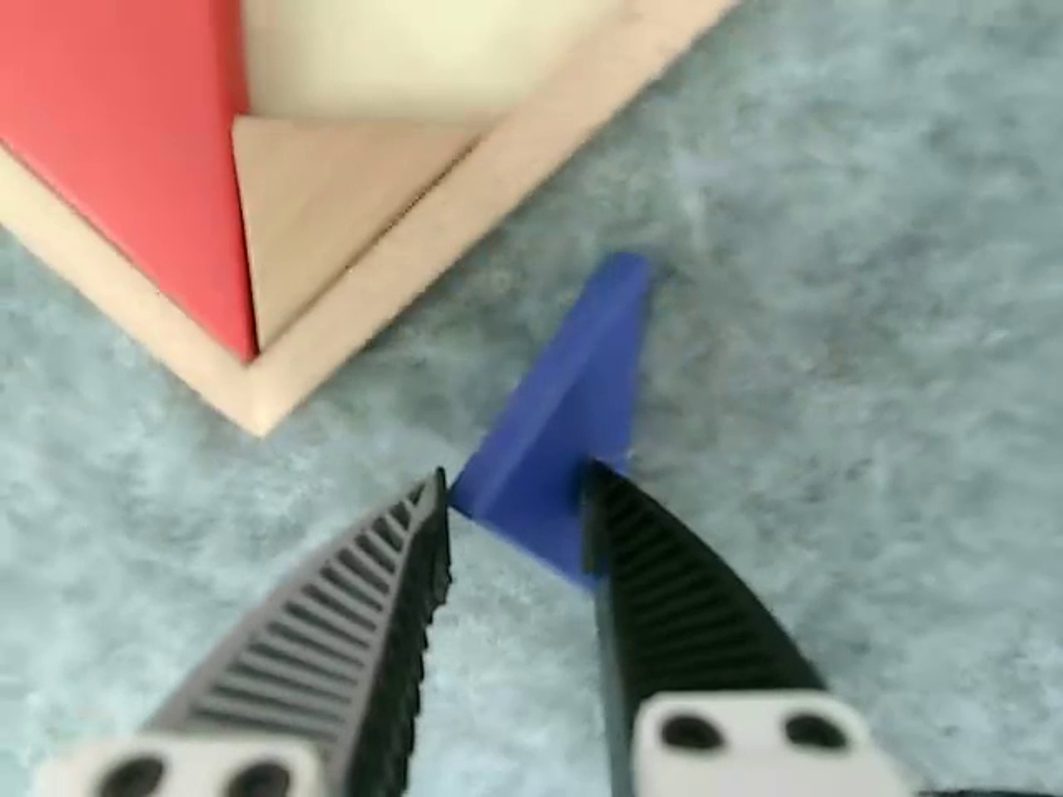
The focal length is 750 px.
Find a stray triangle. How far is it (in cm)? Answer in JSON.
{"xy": [557, 417], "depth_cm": 11.8}
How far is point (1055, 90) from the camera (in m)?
0.111
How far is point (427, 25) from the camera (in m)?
0.104
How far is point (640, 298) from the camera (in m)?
0.119
